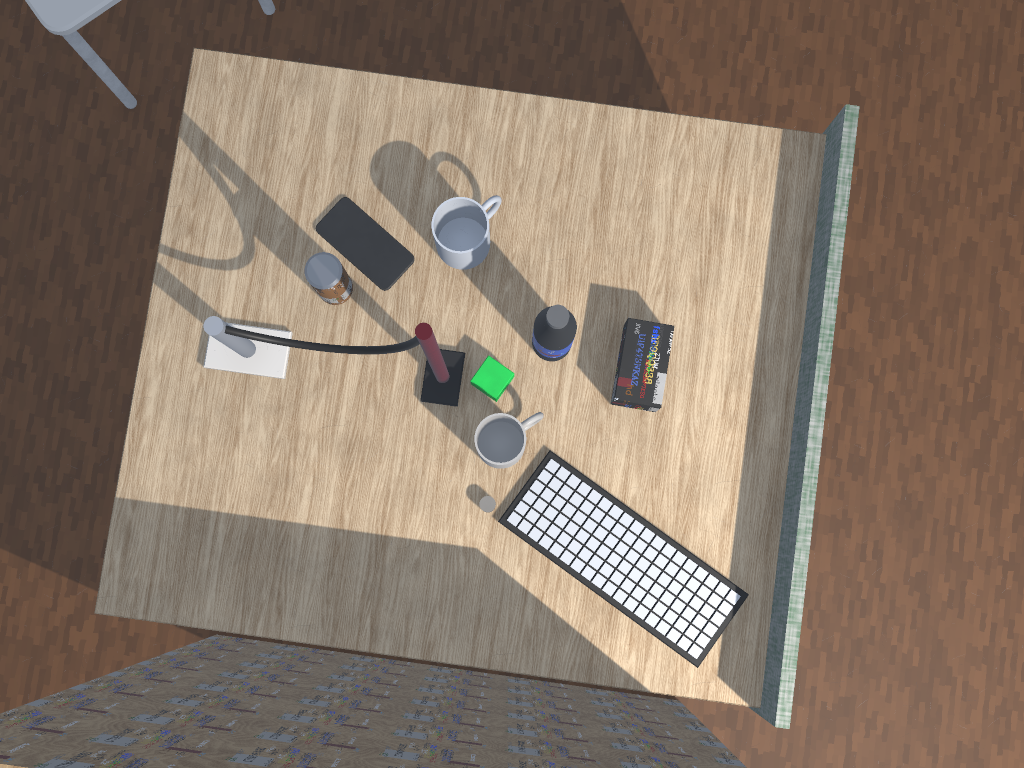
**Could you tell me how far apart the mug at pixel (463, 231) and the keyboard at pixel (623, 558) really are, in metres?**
Estimated: 0.54 metres.

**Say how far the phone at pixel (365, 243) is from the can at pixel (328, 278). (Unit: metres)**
Estimated: 0.15 metres.

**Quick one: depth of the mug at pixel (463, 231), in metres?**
Roughly 1.91 metres.

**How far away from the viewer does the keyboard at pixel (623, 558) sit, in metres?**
That's 1.84 metres.

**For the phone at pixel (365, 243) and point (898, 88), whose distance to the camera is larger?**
The farther one is point (898, 88).

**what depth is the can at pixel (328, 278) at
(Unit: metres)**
Around 1.77 metres.

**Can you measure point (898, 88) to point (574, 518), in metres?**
Straight line: 1.56 metres.

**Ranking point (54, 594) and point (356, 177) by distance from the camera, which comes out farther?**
Farther: point (54, 594)

